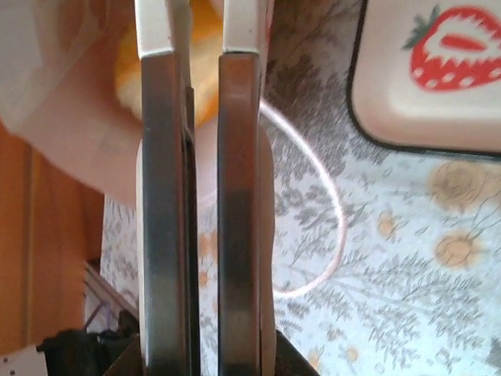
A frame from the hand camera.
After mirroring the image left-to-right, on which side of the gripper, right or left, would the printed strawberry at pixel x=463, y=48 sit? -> left
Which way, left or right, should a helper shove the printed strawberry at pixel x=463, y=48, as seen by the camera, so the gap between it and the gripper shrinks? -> left
